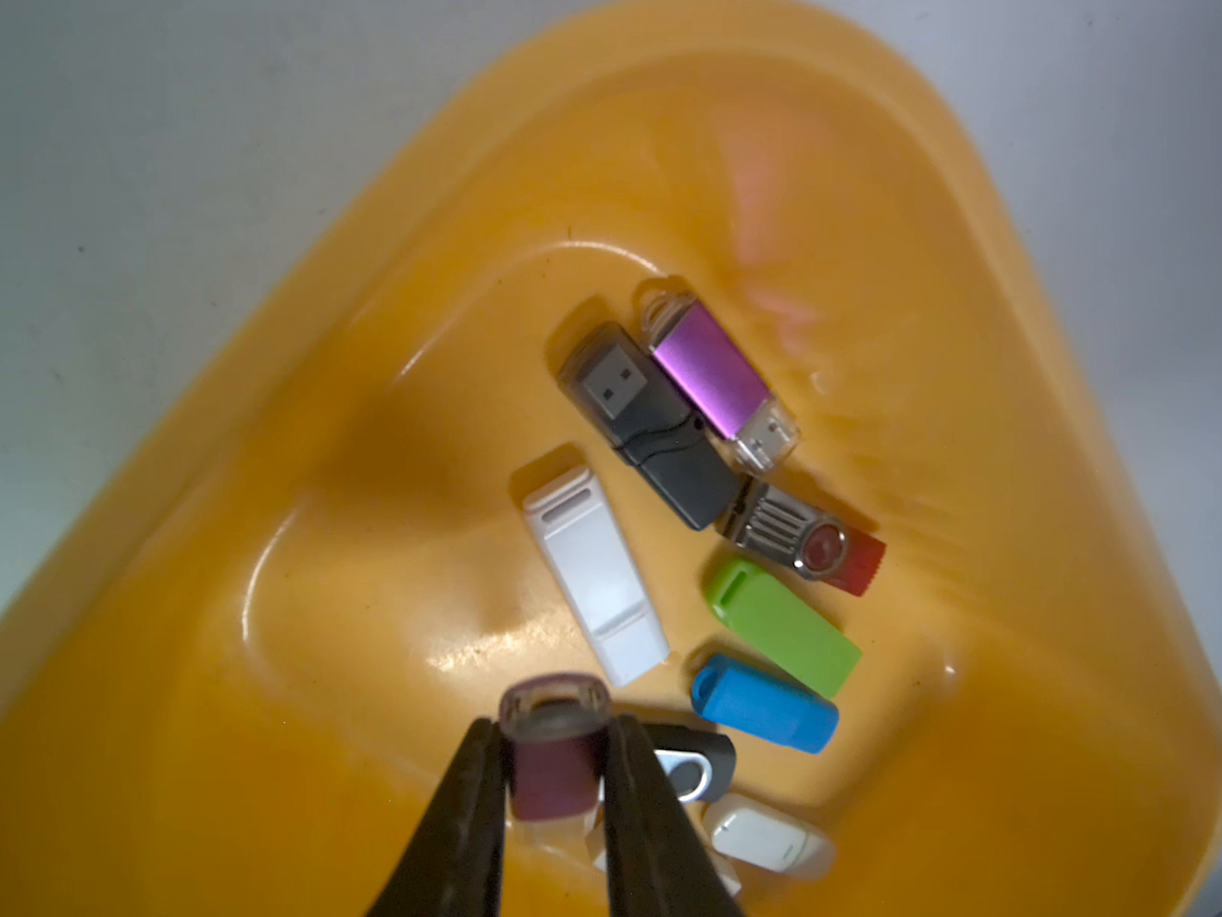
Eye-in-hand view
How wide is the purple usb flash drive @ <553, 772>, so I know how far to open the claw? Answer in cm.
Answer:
1.5
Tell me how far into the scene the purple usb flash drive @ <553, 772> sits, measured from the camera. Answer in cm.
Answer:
8.7
